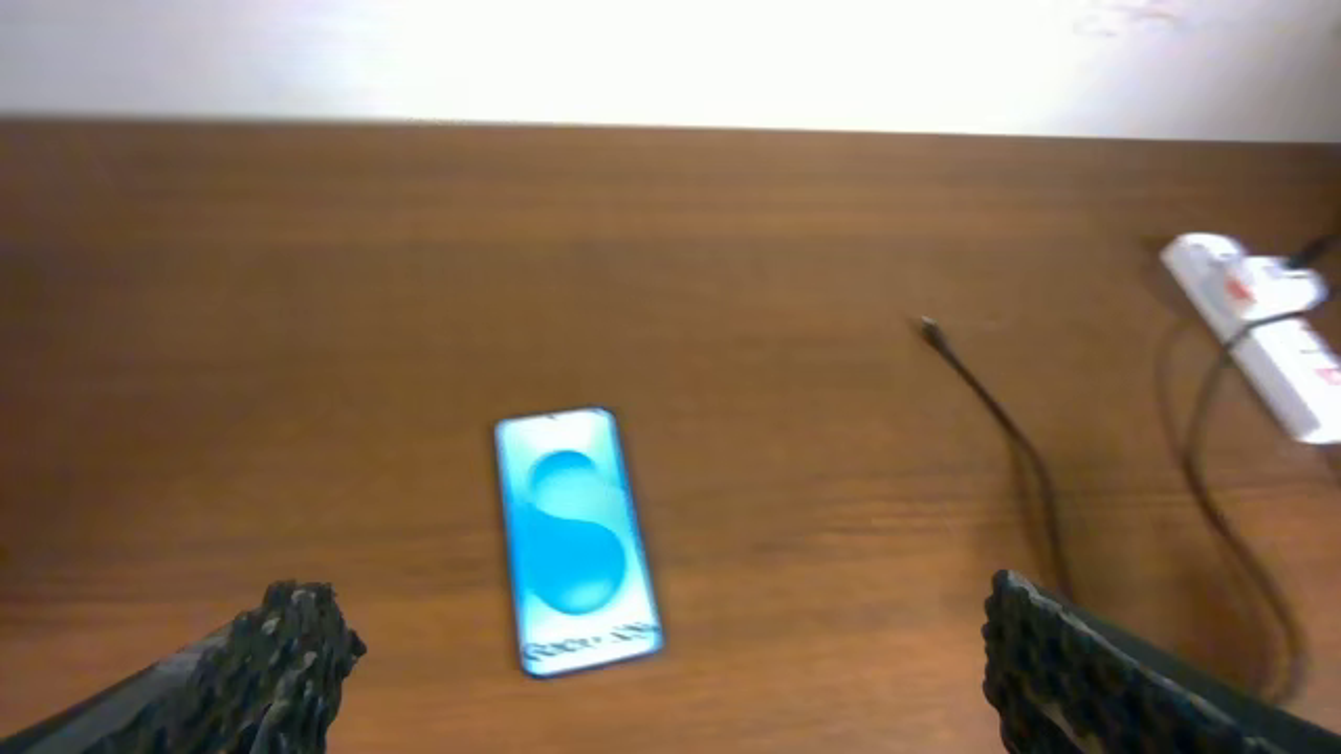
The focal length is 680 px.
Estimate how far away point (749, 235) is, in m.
0.571
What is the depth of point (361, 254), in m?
0.505
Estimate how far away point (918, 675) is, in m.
0.385
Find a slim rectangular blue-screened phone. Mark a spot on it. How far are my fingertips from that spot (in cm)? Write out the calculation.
Where the fingertips would meet: at (665, 619), depth ≈ 9.5 cm
Slim rectangular blue-screened phone: at (583, 604), depth ≈ 37.6 cm
Forward = object depth − fingertip depth = 37.6 − 9.5 = 28.1 cm
Right of the fingertips ≈ -4.8 cm
Down from the fingertips ≈ 9.1 cm
Total distance = √(forward² + right² + down²) = √(28.1² + (-4.8)² + 9.1²) = 29.9 cm
